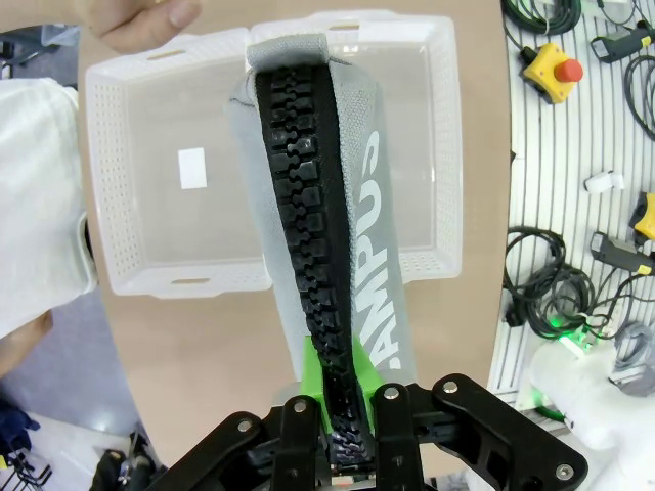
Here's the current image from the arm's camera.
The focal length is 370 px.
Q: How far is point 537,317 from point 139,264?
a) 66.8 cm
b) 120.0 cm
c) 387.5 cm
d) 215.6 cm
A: a) 66.8 cm
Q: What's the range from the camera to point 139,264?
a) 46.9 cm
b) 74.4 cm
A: a) 46.9 cm
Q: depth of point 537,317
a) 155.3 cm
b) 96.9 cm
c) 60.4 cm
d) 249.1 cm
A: c) 60.4 cm
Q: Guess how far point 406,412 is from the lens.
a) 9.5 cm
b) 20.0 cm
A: a) 9.5 cm
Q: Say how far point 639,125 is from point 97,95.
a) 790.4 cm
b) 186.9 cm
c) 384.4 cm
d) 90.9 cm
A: d) 90.9 cm
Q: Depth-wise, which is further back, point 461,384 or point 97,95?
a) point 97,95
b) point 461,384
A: a) point 97,95
